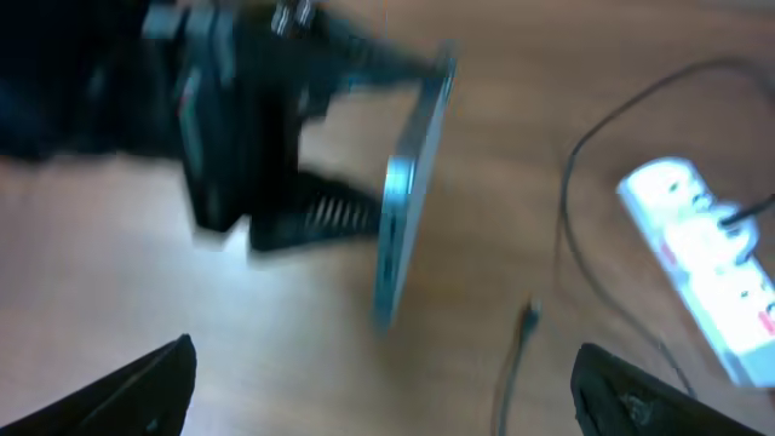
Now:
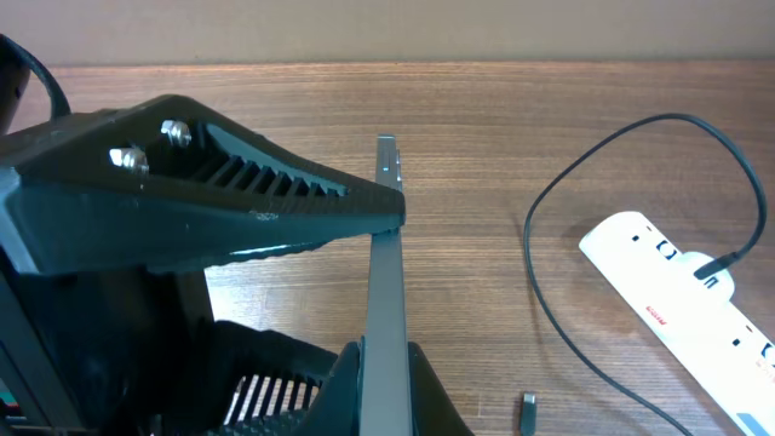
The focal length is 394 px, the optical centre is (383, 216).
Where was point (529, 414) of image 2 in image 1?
[533, 318]
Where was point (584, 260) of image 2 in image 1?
[617, 202]
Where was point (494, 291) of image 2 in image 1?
[525, 214]
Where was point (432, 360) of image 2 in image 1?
[457, 262]
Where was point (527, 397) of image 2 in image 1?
[534, 304]
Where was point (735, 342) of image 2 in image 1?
[743, 293]
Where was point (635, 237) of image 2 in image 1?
[674, 186]
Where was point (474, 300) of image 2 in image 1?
[504, 220]
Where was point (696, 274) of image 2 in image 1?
[722, 222]
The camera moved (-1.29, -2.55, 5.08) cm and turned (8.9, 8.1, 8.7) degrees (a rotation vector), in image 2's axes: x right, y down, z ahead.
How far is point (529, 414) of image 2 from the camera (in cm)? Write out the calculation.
Same point in image 1: (533, 318)
Lens distortion: small
With the camera's turn undone = (533, 318) rotated by (-8.9, -8.1, -8.7) degrees = (496, 360)
Disparity in y = 360 - 414 = -54 px
Pixels from centre = 360 - 216 = 144 px
Depth = (focal length * move down - pixels from centre * move ahead) / disparity = (394 * (-2.55) - 144 * 5.08) / (-54) = (-1004.7 - 731.52) / (-54) = -1736.22 / (-54) = 32.2 cm
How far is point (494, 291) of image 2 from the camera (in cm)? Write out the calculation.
Same point in image 1: (525, 214)
Lens distortion: small
With the camera's turn undone = (525, 214) rotated by (-8.9, -8.1, -8.7) degrees = (468, 258)
Disparity in y = 258 - 291 = -33 px
Pixels from centre = 258 - 216 = 42 px
Depth = (focal length * move down - pixels from centre * move ahead) / disparity = (394 * (-2.55) - 42 * 5.08) / (-33) = (-1004.7 - 213.36) / (-33) = -1218.06 / (-33) = 36.9 cm
